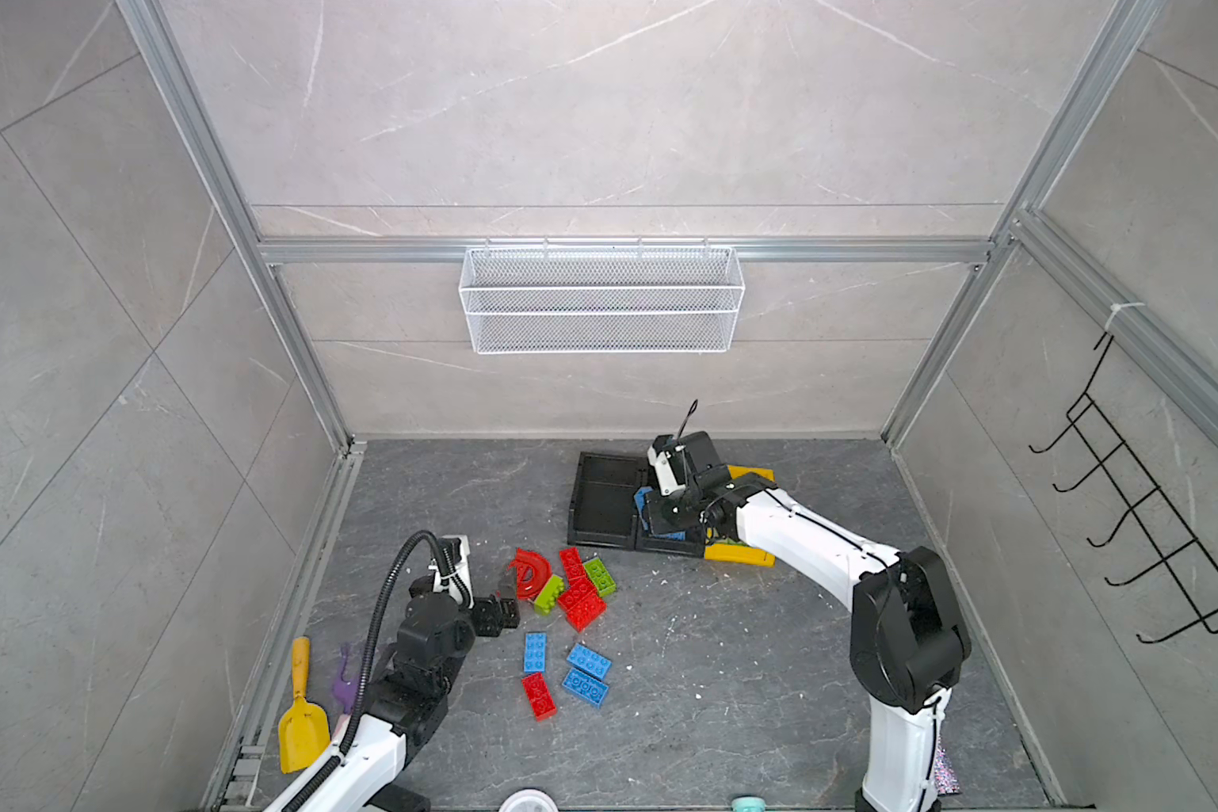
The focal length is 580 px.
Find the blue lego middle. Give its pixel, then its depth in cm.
(580, 657), 90.5 cm
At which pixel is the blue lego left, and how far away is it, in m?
(536, 645), 0.918 m
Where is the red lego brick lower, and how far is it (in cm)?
(540, 696), 86.5 cm
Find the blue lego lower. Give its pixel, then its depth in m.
(589, 688), 0.870 m
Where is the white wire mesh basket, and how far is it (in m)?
(639, 306), 0.958 m
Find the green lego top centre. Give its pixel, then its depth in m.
(605, 584), 0.991 m
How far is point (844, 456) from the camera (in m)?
1.206
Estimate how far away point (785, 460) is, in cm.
120.1
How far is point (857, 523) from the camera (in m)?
1.098
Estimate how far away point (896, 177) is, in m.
0.871
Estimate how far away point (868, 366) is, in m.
1.141
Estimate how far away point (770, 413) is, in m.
1.231
